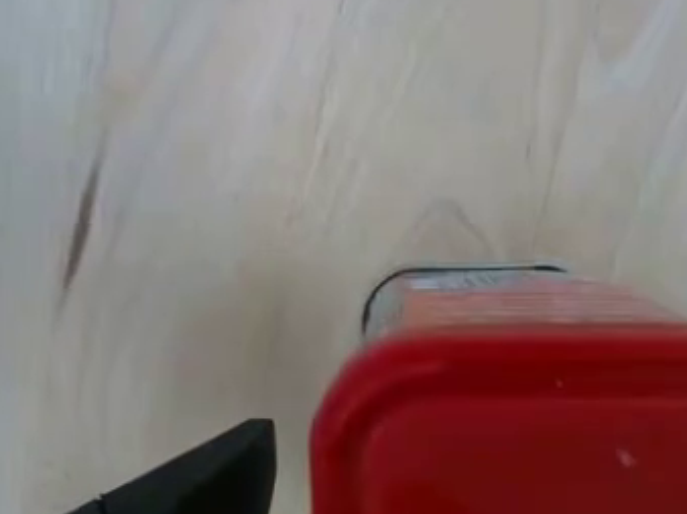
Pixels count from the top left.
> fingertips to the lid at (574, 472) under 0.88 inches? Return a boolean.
false
